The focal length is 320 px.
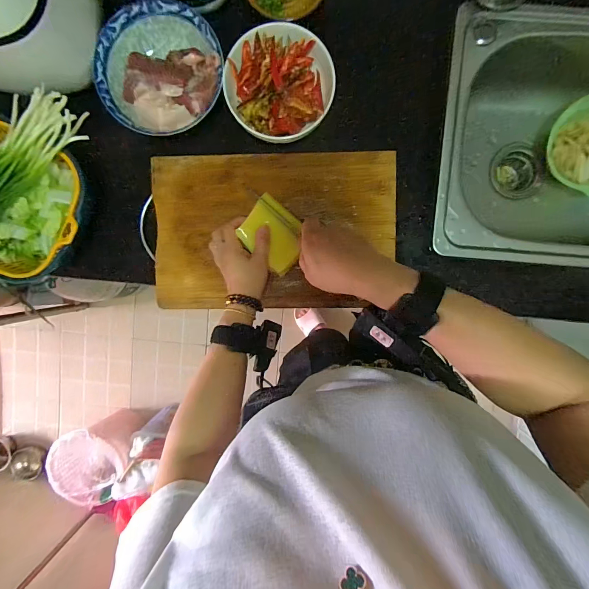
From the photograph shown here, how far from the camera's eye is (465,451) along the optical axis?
198mm

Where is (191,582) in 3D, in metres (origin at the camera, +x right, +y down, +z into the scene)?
(-0.062, 0.174, 0.195)

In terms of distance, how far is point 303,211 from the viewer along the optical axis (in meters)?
0.498

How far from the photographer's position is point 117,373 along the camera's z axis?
1322 millimetres

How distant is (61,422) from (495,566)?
162.2 cm

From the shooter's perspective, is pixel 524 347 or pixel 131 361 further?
pixel 131 361

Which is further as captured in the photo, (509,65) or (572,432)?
(509,65)

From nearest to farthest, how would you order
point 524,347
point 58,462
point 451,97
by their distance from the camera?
point 524,347, point 451,97, point 58,462

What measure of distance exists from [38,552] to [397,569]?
1908 mm

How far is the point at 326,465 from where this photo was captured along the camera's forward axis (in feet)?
0.706

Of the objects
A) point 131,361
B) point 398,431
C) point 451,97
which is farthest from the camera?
point 131,361

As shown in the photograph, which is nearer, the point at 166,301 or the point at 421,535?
the point at 421,535

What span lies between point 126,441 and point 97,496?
0.199 metres

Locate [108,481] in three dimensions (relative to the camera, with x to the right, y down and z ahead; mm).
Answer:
(-645, 649, 1115)

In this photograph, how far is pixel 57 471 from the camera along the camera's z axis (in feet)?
3.559

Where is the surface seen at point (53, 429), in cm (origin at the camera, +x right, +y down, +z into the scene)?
(-99.1, 55.5, 132.0)

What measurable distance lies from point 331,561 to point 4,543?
6.051ft

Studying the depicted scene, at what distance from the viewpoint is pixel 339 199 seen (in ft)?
1.637

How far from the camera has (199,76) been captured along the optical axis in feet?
1.530

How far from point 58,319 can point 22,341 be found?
7.40 inches

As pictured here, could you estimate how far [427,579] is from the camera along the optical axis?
154 mm

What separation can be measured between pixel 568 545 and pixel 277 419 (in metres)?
0.182

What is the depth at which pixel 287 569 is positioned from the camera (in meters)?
0.183
